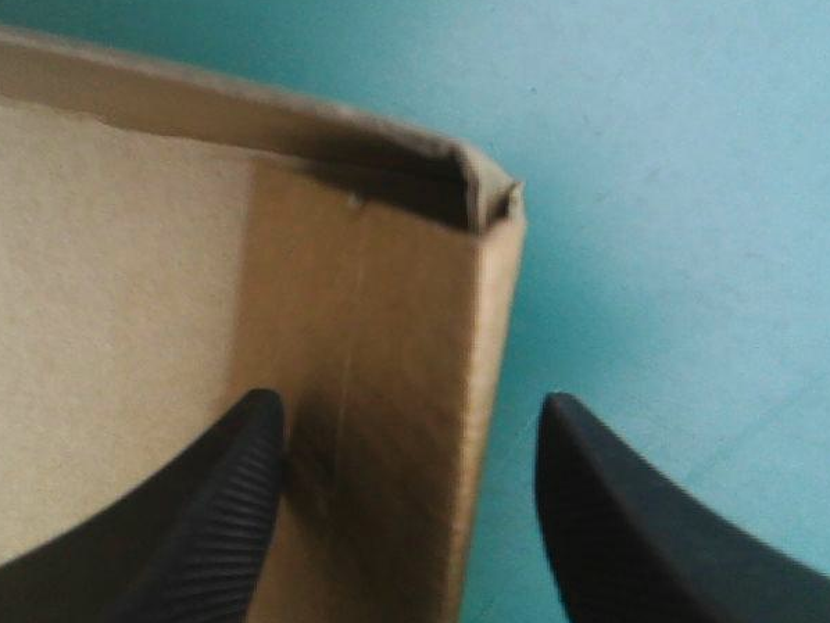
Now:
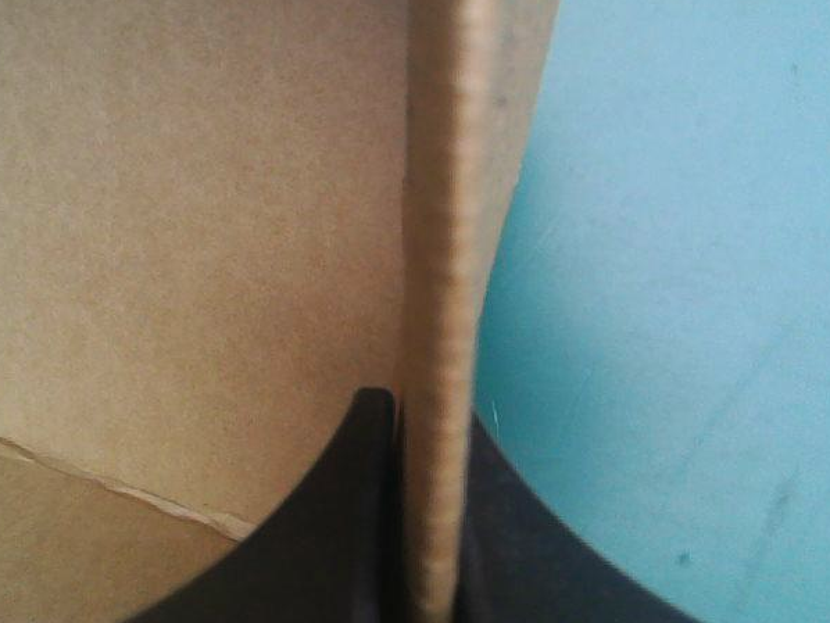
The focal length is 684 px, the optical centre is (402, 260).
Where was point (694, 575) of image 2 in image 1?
out of view
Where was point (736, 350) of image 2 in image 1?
[711, 394]
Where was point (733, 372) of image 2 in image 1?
[702, 420]
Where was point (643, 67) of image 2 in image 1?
[667, 0]
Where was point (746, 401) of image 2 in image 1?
[710, 456]
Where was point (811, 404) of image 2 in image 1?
[789, 471]
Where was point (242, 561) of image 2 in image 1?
on the gripper
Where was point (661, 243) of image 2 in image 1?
[645, 246]
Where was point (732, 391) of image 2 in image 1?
[696, 442]
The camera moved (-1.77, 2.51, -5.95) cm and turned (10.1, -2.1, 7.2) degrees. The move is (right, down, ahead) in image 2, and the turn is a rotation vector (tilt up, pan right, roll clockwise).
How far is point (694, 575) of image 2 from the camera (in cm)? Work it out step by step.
Match in image 1: out of view, so can't triangulate
Depth ≈ 22.8 cm
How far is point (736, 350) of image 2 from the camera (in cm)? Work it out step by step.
Match in image 1: (711, 394)
Lens distortion: small
Without the rotation = (711, 394) rotated by (-10.1, 2.1, -7.2) degrees = (781, 483)
Parallax in y = 483 − 350 = 133 px
Pixels from centre = 483 − 260 = 223 px
Depth = (focal length × move down − pixels from centre × move ahead) ÷ parallax = (684 × 2.51 − 223 × (-5.95)) ÷ 133 = (1716.84 − (-1326.85)) ÷ 133 = 3043.69 ÷ 133 = 22.9 cm
